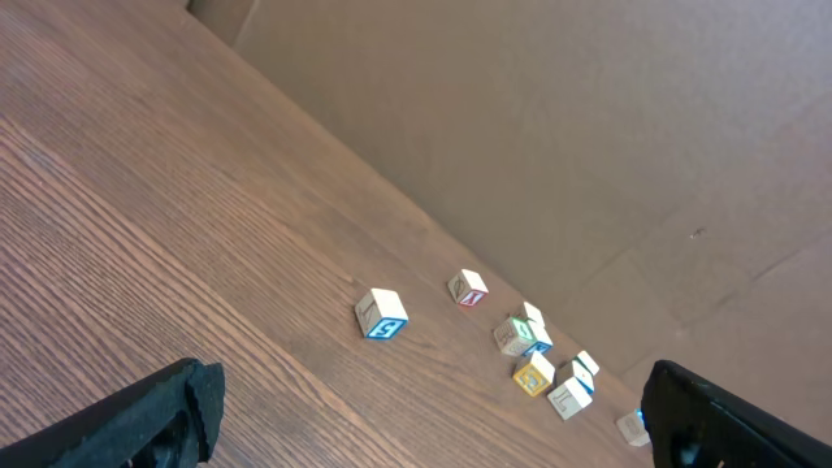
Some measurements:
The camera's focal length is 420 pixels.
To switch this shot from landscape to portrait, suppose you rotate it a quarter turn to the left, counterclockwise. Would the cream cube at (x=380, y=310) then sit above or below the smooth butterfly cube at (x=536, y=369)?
Below

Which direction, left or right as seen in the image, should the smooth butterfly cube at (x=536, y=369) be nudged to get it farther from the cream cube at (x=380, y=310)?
Right

